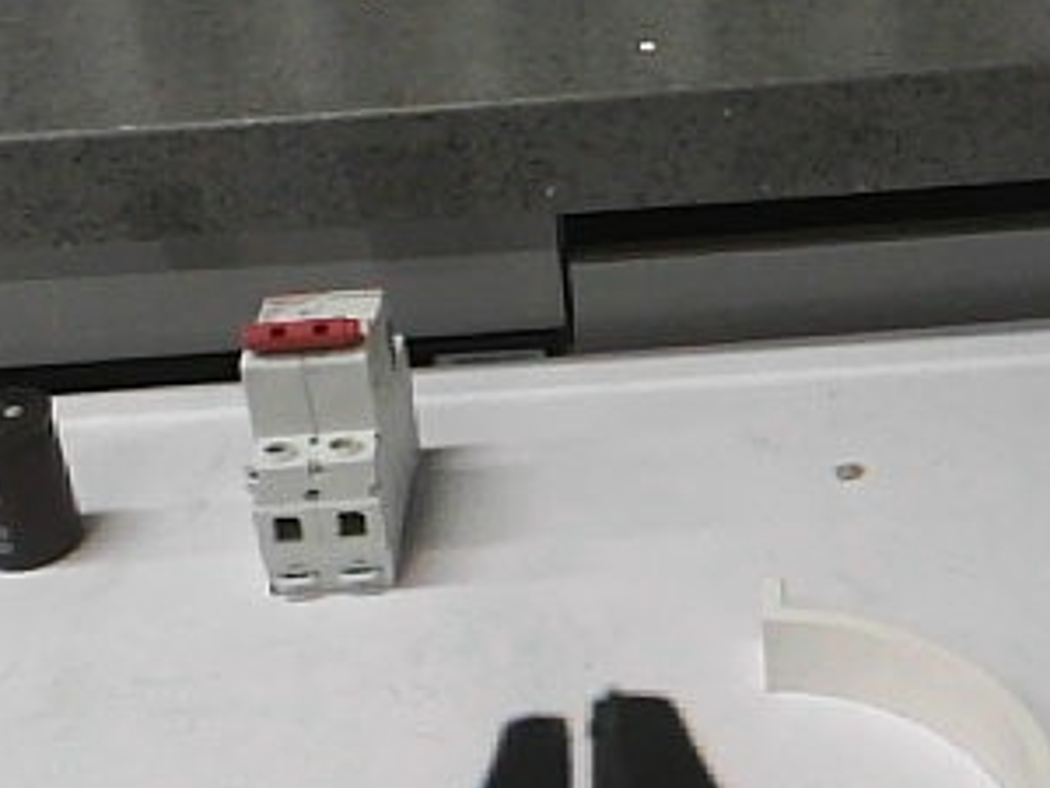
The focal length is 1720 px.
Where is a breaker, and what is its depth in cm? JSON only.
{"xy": [323, 355], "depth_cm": 46.3}
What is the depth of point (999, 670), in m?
0.42
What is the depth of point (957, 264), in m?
0.58
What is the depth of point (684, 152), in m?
0.55
